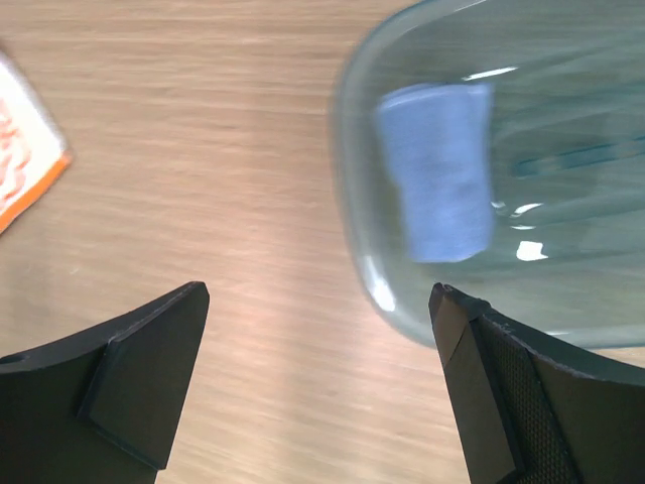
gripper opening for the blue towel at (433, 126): 7.8cm.
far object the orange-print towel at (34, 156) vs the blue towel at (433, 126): The orange-print towel.
